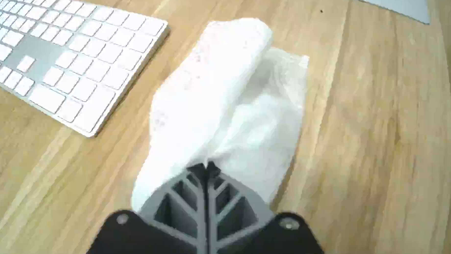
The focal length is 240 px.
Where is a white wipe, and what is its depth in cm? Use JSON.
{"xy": [228, 108], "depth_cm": 13.8}
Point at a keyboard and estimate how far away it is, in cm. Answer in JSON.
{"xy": [69, 56], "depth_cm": 19.8}
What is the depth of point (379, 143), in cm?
14.4
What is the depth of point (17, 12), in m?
0.24
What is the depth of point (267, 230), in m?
0.07
